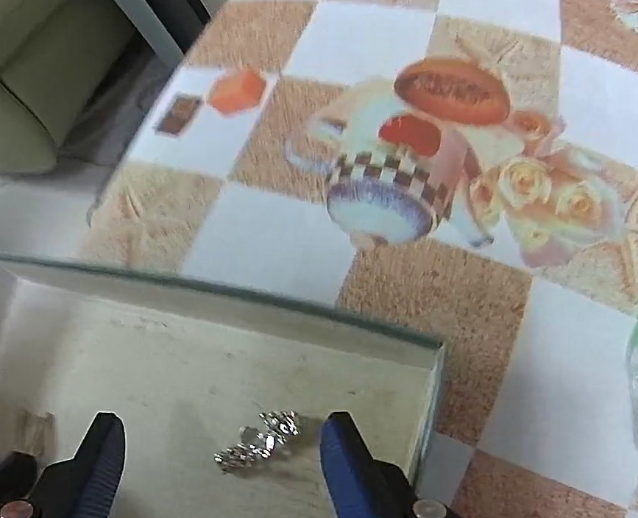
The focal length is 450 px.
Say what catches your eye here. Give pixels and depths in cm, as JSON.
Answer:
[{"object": "patterned tablecloth", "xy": [491, 51], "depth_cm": 19.3}]

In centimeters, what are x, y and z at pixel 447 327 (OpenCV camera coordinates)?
(4.6, 2.2, 15.3)

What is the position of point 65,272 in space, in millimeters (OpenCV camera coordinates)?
(-101, 4, 163)

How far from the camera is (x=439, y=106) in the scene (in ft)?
0.61

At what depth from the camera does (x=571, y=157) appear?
166 millimetres

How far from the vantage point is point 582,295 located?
0.15 meters

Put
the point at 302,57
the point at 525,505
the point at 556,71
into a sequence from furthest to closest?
1. the point at 302,57
2. the point at 556,71
3. the point at 525,505

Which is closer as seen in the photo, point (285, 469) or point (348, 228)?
point (285, 469)

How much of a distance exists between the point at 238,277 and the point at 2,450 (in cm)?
14.4

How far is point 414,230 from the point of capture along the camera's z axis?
16.9 centimetres

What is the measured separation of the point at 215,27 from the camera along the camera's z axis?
0.24m

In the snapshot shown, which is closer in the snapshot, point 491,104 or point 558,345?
point 558,345

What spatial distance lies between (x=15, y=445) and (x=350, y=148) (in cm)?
20.4

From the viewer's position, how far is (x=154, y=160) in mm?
210

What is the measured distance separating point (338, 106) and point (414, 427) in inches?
5.42

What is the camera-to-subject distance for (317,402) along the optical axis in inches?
5.80

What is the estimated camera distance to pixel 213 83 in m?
0.22

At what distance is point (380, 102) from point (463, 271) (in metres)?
0.09
